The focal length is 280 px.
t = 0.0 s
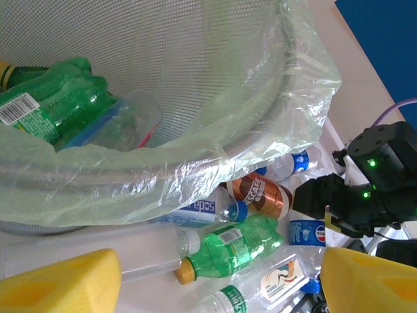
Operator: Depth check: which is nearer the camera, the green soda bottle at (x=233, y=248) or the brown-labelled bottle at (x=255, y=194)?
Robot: It looks like the green soda bottle is nearer.
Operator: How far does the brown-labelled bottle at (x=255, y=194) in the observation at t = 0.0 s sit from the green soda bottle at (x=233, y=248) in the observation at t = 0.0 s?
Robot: Close to 96 mm.
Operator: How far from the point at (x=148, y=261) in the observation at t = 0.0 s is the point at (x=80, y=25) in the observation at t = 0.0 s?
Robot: Roughly 277 mm.
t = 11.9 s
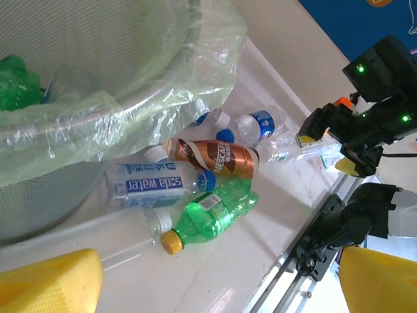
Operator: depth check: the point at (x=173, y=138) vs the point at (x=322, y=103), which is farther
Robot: The point at (x=322, y=103) is farther.
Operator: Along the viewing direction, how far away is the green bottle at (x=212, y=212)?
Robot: Around 384 mm.
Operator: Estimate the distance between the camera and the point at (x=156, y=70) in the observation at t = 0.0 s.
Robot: Around 329 mm.
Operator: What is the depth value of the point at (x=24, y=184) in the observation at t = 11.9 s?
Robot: The camera is 170 mm from the point at (x=24, y=184) in the observation at t = 11.9 s.
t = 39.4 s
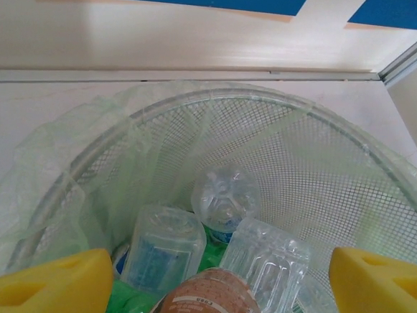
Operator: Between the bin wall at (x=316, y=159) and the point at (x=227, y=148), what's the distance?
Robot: Looks like 74 mm.
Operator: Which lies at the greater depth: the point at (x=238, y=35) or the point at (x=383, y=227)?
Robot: The point at (x=238, y=35) is further away.
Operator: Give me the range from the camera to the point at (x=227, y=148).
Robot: Maybe 239 mm.
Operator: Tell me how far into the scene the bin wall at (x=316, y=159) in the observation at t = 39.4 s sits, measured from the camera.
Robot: 232 mm, roughly.
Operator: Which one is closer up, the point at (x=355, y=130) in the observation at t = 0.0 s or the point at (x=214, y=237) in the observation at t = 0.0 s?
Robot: I'd say the point at (x=214, y=237) in the observation at t = 0.0 s.
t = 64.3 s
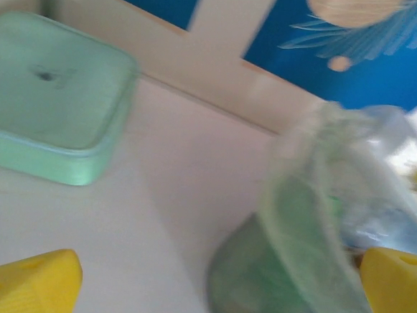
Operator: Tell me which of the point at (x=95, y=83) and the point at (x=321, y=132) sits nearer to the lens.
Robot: The point at (x=321, y=132) sits closer.
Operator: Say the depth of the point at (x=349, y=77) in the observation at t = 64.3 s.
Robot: About 601 mm.
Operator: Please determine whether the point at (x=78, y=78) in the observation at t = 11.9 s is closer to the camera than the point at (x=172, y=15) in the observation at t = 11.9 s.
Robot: no
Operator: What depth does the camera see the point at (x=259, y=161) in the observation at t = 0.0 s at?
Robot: Its depth is about 133 mm.
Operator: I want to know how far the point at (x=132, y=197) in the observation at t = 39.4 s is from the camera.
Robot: The point at (x=132, y=197) in the observation at t = 39.4 s sits about 236 mm away.
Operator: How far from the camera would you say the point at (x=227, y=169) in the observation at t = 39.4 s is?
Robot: That's 270 mm.
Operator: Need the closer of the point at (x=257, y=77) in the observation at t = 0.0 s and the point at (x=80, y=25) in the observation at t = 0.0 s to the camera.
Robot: The point at (x=257, y=77) in the observation at t = 0.0 s is closer.
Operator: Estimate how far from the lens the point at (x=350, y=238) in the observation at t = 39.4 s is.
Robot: Somewhere near 248 mm.
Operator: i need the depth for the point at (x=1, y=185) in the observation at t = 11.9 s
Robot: Looks like 108 mm.
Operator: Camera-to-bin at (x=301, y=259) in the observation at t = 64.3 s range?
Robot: Depth: 227 mm.
